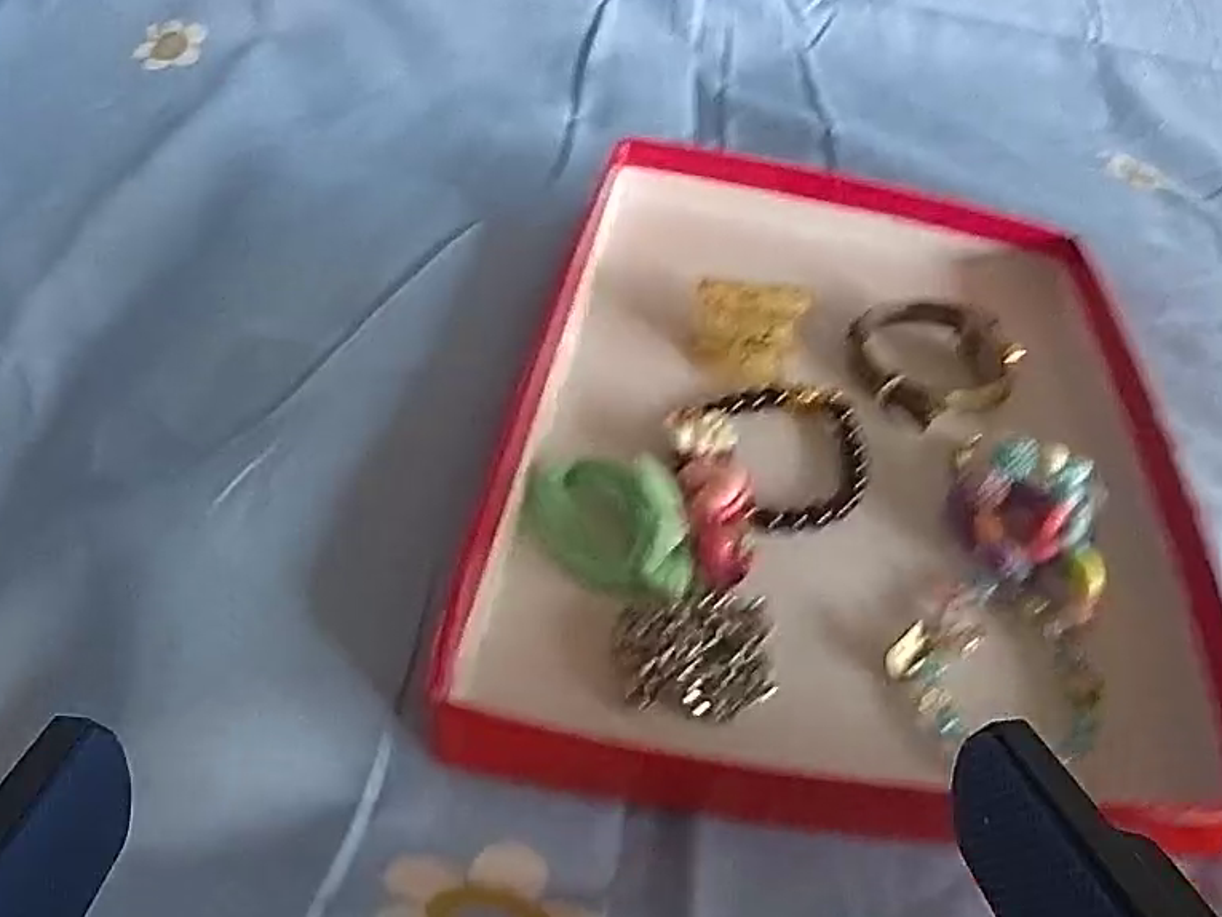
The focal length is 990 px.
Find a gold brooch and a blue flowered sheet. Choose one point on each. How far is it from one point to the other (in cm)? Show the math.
Gold brooch: pixel (746, 318), depth ~ 32.6 cm
Blue flowered sheet: pixel (29, 34), depth ~ 55.7 cm
Gap across the image ~ 47.4 cm
Depth gap = 55.7 - 32.6 = 23.1 cm
Distance = sqrt(gap across the image**2 + depth gap**2) = sqrt(47.4**2 + 23.1**2) = 52.7 cm
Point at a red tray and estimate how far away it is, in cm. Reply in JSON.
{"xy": [524, 435], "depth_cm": 28.1}
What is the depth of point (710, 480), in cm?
27.4
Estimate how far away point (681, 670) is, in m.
0.237
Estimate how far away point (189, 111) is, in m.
0.491
